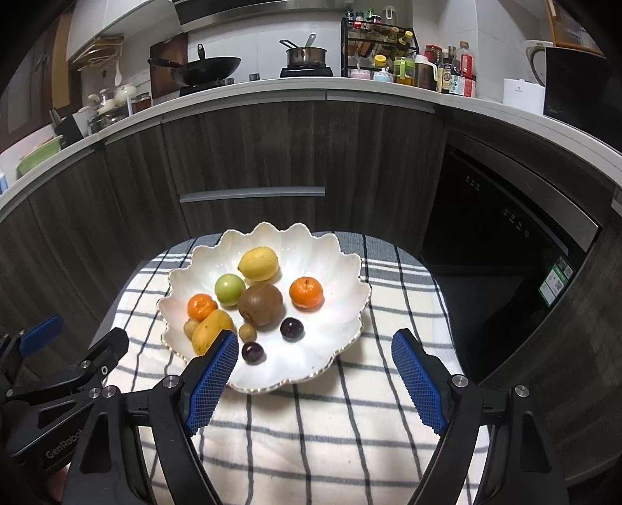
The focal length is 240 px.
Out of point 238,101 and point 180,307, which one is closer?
point 180,307

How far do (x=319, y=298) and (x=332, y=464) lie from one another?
0.22 m

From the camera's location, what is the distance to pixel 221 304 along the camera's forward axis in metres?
0.35

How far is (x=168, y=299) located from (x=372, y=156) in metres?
0.72

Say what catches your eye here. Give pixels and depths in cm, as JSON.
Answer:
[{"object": "checked cloth", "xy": [311, 427], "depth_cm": 22.3}, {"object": "white scalloped bowl", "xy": [330, 310], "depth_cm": 33.5}]

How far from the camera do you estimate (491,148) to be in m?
0.40

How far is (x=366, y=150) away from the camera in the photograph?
70.7 cm

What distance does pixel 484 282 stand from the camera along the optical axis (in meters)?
0.49

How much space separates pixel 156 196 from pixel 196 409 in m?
1.04

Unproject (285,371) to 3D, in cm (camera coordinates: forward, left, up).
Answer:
(26.5, 3.4, -12.4)

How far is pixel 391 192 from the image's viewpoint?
806 millimetres

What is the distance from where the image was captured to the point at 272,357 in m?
0.28

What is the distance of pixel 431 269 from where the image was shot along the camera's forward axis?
0.83 metres

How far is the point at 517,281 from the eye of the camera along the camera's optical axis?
1.197 feet

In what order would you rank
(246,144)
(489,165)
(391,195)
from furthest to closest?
(391,195) > (246,144) > (489,165)

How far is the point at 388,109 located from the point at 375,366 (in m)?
0.72

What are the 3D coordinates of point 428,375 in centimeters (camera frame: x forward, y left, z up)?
(7.6, -4.2, -4.0)

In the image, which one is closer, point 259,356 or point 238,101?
point 259,356
